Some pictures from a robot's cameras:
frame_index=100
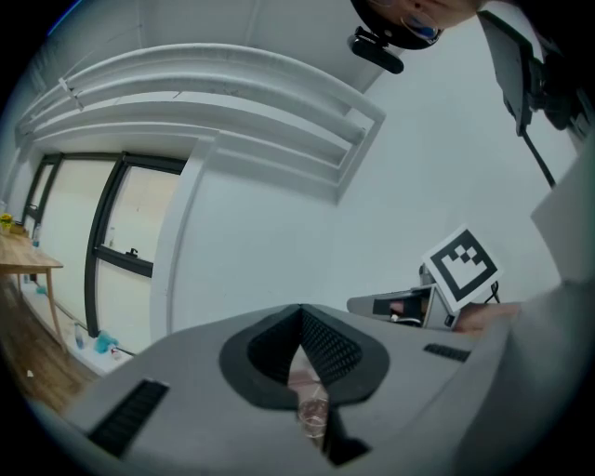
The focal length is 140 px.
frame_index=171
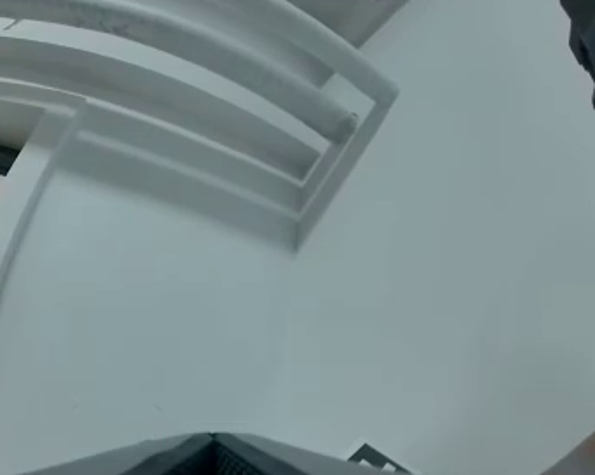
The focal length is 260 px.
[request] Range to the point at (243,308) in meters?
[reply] about 0.847 meters
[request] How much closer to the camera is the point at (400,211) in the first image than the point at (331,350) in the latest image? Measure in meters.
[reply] 0.207 meters
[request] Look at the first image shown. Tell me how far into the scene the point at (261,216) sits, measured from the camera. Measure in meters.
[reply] about 0.800 meters
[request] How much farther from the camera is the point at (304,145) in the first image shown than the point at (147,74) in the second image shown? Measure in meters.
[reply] 0.163 meters
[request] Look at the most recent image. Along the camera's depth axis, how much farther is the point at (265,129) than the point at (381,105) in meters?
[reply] about 0.152 meters
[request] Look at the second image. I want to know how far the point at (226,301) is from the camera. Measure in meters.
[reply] about 0.815 meters
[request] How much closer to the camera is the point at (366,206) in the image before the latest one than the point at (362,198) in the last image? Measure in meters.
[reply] 0.178 meters
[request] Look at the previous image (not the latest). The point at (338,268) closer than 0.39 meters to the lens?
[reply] no
